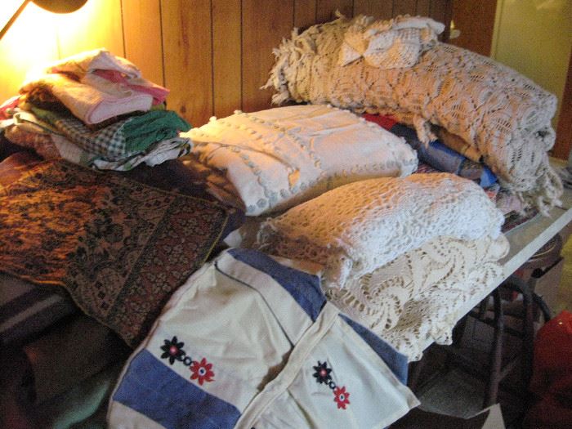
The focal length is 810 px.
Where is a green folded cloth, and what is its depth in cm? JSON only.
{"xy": [118, 131], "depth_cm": 152.8}
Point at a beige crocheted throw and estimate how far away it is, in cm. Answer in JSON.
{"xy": [428, 92], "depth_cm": 191.0}
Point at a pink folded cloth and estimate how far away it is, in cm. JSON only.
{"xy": [91, 97], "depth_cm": 154.1}
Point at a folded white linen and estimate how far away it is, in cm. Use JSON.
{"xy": [378, 222], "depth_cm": 147.1}
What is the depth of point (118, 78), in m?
1.633
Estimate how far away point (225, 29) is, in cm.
204.3
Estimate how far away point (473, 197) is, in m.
1.643
